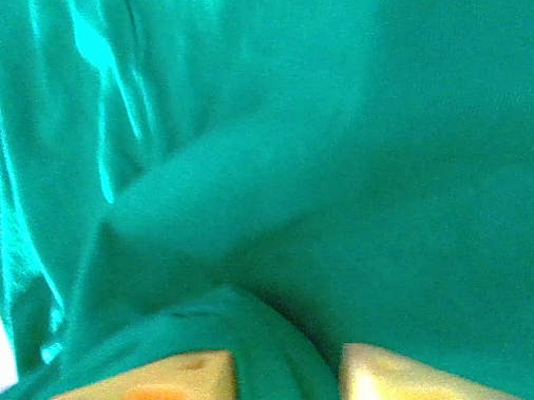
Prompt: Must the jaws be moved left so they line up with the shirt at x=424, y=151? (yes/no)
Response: No.

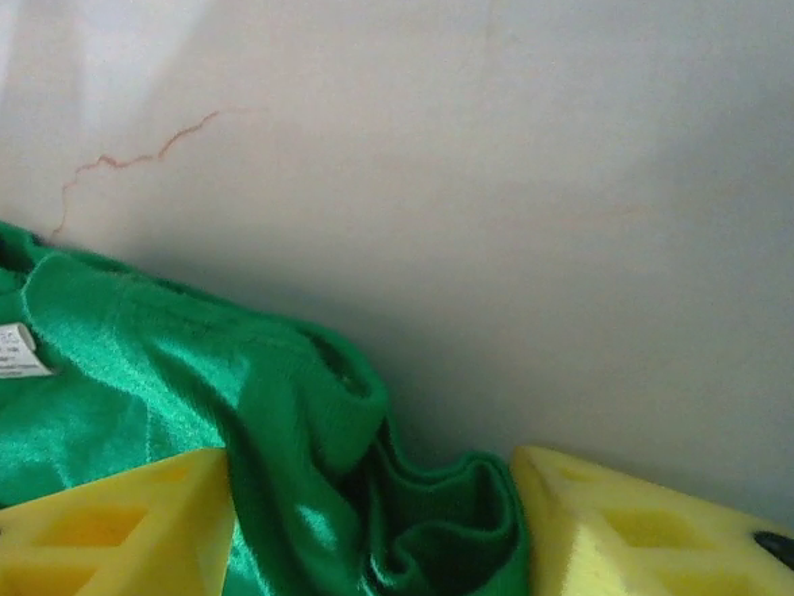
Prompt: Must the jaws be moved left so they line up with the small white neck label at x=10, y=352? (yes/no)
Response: Yes.

